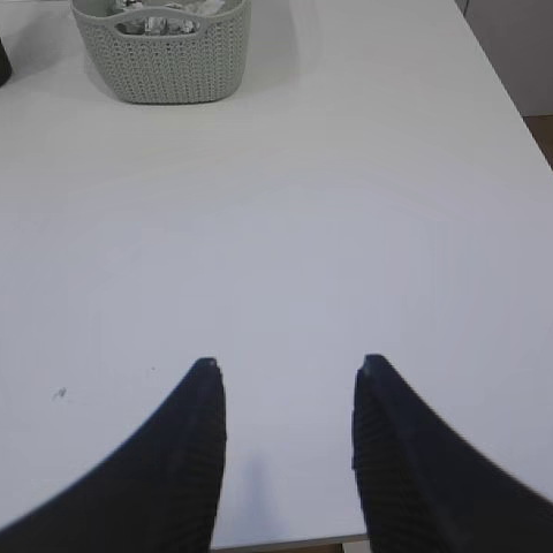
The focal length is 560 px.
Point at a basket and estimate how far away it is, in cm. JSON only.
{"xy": [164, 47], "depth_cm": 48.0}
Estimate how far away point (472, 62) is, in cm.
58.6
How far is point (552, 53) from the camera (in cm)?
152.0
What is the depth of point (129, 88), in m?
0.519
